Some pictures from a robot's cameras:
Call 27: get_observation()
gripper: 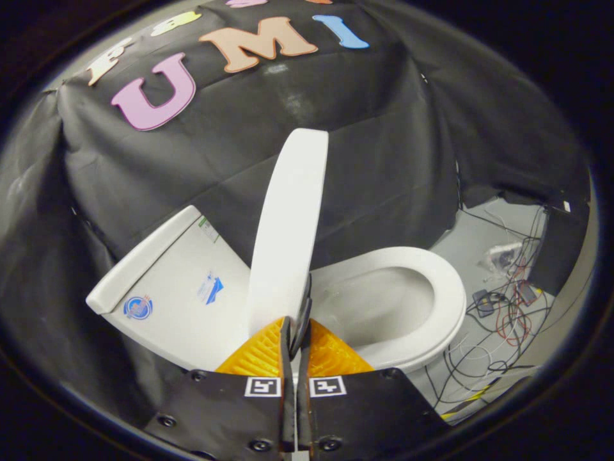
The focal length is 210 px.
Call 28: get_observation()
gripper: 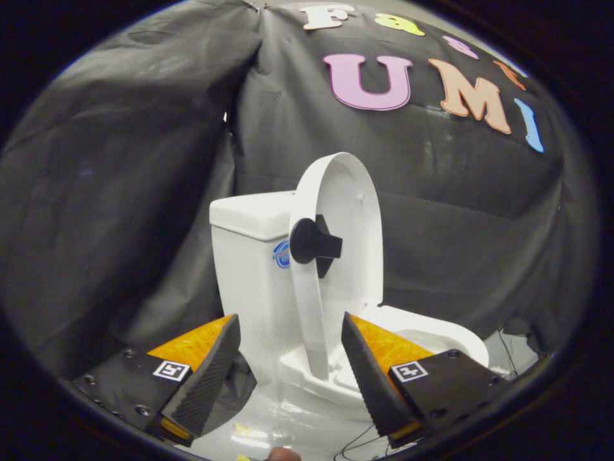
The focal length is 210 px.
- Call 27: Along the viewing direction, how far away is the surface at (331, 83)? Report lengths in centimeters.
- approximately 54.1 centimeters
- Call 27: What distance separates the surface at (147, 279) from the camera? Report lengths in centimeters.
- approximately 26.1 centimeters
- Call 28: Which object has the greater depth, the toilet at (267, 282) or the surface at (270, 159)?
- the surface at (270, 159)
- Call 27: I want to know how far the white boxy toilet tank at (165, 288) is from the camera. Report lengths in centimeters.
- approximately 28.6 centimeters
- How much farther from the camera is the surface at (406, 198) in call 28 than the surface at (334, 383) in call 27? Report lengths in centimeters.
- 56.2 centimeters
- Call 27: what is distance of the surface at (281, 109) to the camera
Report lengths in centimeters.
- approximately 54.7 centimeters
